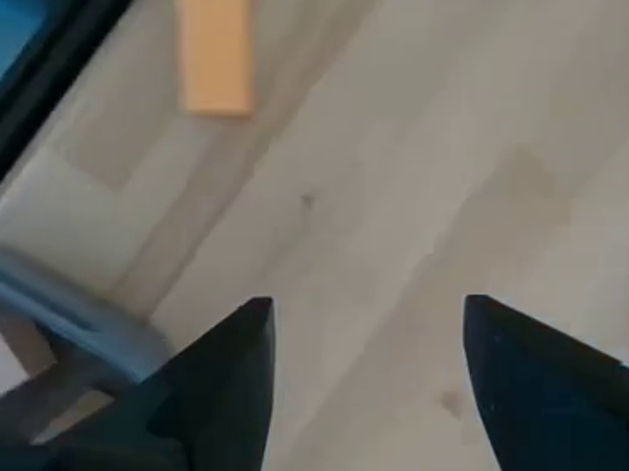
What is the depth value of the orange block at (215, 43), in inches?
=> 10.4 inches
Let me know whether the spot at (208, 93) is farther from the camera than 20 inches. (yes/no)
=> no
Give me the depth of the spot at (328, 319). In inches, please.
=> 11.0 inches
